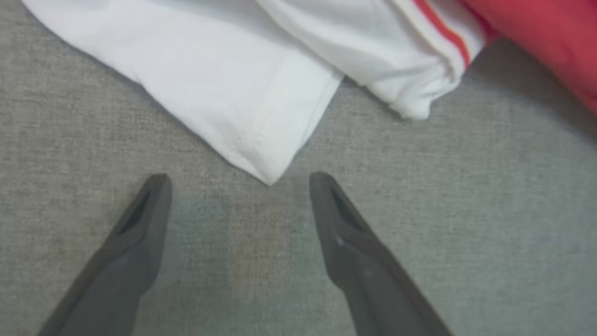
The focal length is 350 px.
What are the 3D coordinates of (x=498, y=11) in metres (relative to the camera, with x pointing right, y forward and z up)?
(0.054, 0.099, 0.043)

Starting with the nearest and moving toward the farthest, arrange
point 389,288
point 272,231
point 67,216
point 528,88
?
point 389,288 → point 67,216 → point 272,231 → point 528,88

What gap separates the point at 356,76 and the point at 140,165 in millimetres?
71

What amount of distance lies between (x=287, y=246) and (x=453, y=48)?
0.254 ft

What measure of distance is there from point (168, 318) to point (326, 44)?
0.094 metres

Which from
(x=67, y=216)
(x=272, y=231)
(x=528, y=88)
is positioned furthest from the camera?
(x=528, y=88)

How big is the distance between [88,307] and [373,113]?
0.099m

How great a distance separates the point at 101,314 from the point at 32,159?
0.165ft

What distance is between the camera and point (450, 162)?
135mm

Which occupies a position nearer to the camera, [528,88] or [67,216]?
[67,216]

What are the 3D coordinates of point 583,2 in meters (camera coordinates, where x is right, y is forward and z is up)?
(0.084, 0.108, 0.049)

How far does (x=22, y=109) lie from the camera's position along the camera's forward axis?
8.4 cm

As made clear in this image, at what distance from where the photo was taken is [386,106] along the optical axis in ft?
0.410

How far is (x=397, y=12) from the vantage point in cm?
9.6

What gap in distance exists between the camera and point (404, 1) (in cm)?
9.4

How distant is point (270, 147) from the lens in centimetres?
10.9

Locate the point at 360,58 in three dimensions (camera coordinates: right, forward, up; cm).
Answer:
(1.8, 10.5, 3.2)

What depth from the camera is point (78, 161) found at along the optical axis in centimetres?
9.0

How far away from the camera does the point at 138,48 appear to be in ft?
0.304

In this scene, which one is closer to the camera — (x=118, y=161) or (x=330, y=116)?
(x=118, y=161)

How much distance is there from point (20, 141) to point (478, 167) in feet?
0.492

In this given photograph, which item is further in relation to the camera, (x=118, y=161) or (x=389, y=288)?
(x=118, y=161)

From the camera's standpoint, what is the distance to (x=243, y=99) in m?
0.105
